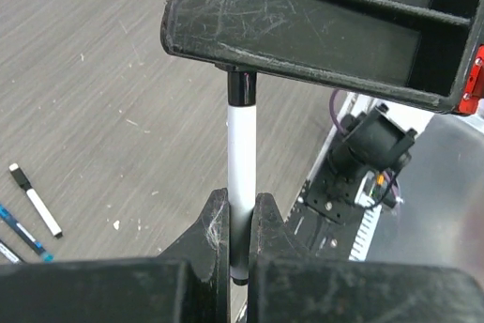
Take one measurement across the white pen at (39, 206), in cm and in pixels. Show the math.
Physical size ~ 11.2 cm
Edge pixels: (11, 164), (60, 237)
Size in the image = sqrt((60 - 11)**2 + (237 - 164)**2) = 88 px
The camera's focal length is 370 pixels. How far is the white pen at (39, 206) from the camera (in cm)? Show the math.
Depth = focal length * physical size / size in the image = 370 * 11.2 / 88 = 47.1 cm
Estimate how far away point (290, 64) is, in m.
0.102
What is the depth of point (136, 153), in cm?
51.7
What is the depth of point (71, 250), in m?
0.438
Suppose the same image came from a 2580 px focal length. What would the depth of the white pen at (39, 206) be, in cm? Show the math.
Depth = focal length * physical size / size in the image = 2580 * 11.2 / 88 = 328.4 cm
